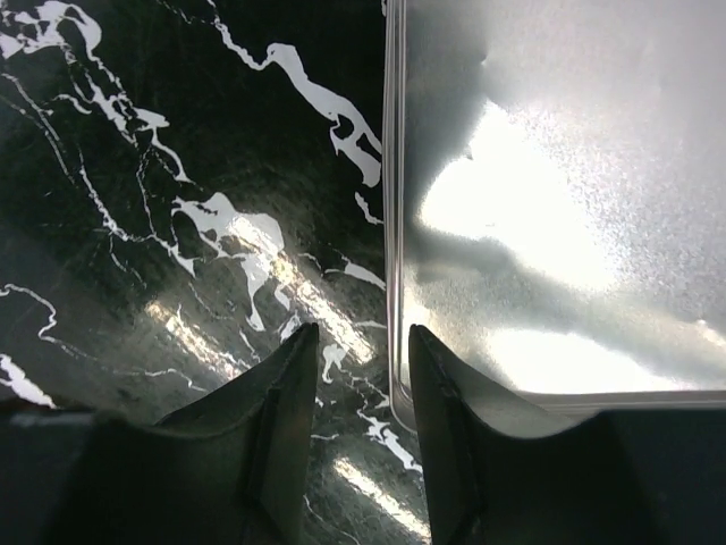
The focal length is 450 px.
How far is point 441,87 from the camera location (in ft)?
0.443

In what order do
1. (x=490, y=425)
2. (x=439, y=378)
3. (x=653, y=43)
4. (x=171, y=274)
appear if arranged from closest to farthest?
(x=490, y=425), (x=439, y=378), (x=653, y=43), (x=171, y=274)

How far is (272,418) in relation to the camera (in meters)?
0.079

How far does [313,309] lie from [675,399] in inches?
6.28

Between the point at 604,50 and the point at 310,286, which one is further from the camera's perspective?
the point at 310,286

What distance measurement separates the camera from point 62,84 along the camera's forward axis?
0.136 m

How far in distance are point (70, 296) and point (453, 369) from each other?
0.152 metres

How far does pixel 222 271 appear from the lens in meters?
0.165

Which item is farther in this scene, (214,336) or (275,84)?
(214,336)

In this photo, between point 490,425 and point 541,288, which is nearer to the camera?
point 490,425

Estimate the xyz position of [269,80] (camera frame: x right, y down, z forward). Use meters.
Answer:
(-0.030, -0.060, 0.135)

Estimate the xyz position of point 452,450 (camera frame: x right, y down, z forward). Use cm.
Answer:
(1.4, 2.9, 7.6)

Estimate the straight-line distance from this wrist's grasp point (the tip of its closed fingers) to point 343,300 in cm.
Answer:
2.5

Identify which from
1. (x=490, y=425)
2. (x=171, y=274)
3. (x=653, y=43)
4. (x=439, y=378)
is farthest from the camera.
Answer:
(x=171, y=274)

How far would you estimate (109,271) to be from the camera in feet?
0.543

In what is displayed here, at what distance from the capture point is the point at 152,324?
0.176 m

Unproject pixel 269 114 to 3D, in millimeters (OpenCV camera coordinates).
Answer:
(-31, -51, 139)

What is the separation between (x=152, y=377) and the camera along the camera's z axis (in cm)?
18.9

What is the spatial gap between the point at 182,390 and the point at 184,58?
0.432 feet

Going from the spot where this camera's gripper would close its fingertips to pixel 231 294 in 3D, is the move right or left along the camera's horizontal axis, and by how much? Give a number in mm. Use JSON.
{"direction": "left", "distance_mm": 50}

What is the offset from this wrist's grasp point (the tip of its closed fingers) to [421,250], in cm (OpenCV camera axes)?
(2.1, -2.9, 1.1)

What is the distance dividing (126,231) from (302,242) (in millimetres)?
63

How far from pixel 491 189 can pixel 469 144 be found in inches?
0.68

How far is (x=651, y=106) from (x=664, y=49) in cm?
1.6

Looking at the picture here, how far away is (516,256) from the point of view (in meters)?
0.161

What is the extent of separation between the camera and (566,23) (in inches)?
4.97

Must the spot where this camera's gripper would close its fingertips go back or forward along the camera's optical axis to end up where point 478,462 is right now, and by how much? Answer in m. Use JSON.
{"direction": "back", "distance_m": 0.091}
